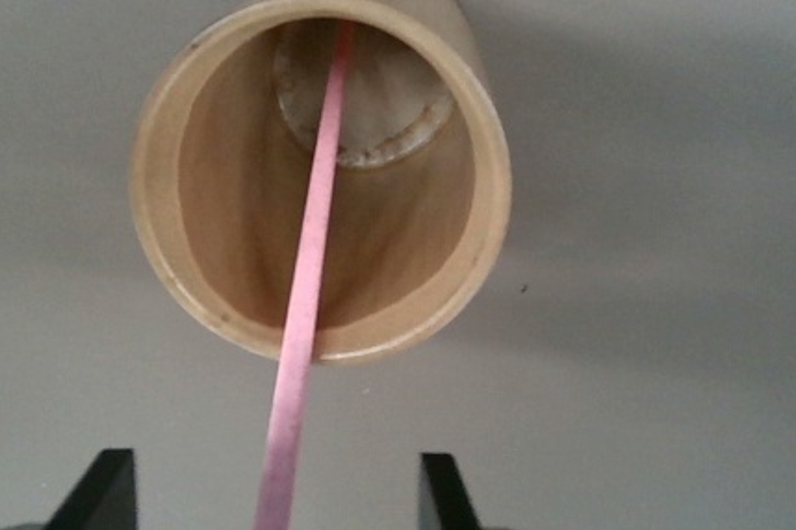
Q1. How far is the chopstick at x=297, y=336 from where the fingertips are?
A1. 37 mm.

